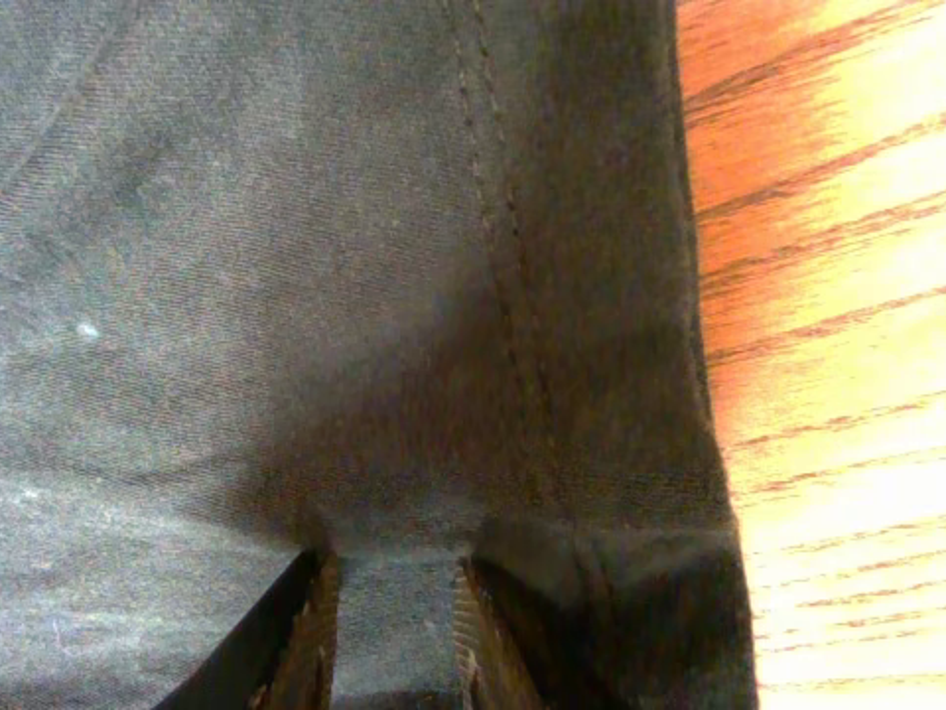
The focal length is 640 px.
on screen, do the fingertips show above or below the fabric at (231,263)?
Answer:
Below
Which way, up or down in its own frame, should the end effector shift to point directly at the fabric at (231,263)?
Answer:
up
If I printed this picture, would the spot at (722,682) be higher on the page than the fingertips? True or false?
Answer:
False
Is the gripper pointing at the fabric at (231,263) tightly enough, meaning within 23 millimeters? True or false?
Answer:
False
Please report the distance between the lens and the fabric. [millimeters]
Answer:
84
